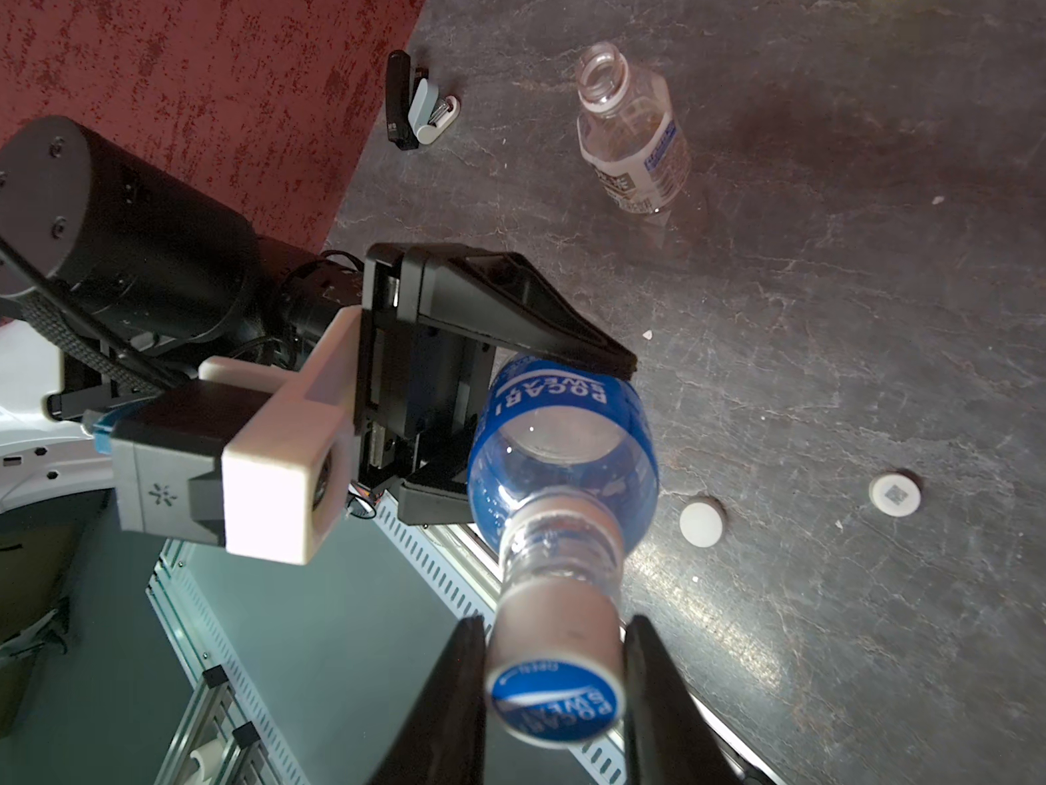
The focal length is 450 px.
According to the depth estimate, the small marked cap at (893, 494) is 0.339 m from the camera.
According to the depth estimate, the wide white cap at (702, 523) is 0.400 m from the camera.
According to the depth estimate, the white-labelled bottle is 0.275 m from the camera.
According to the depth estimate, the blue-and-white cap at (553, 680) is 0.079 m from the camera.
